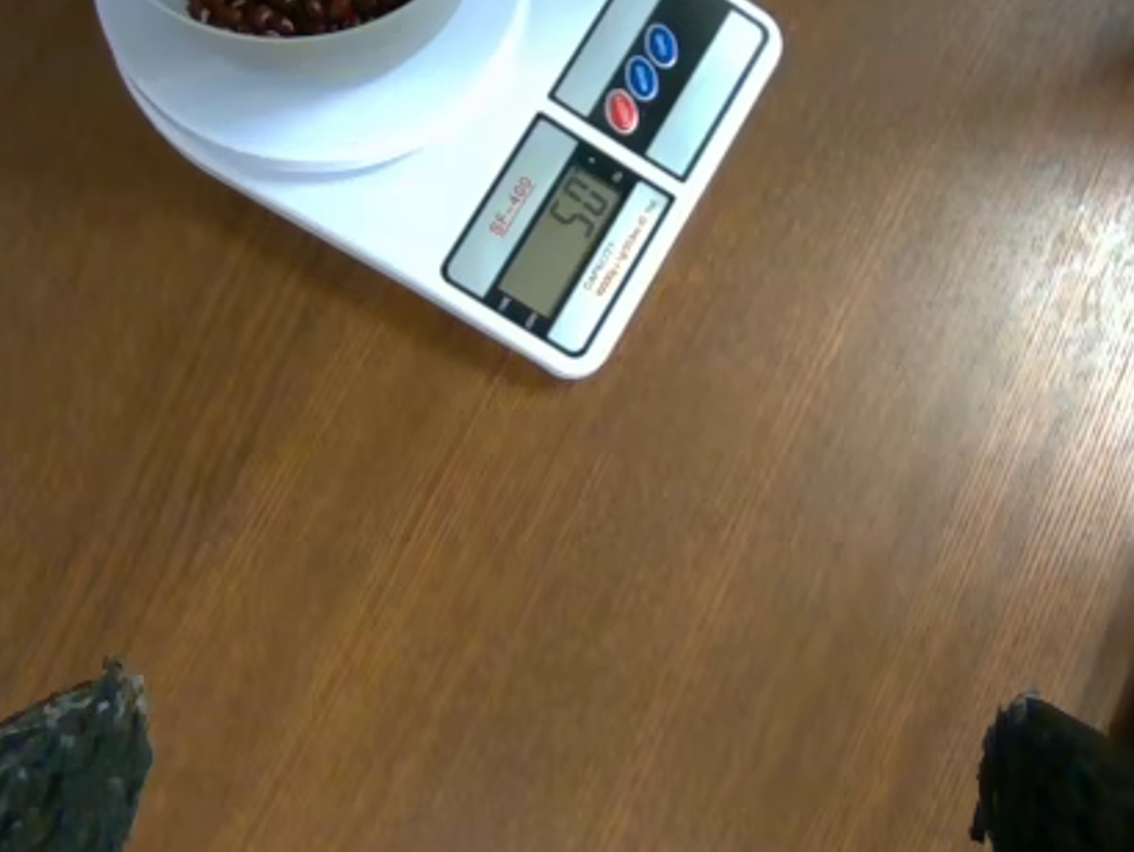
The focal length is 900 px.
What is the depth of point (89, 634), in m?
0.297
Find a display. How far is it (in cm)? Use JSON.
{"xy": [562, 239], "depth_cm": 30.6}
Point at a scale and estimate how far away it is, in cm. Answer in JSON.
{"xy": [502, 167], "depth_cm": 30.4}
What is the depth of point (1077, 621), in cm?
31.5
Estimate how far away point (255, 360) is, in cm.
31.3
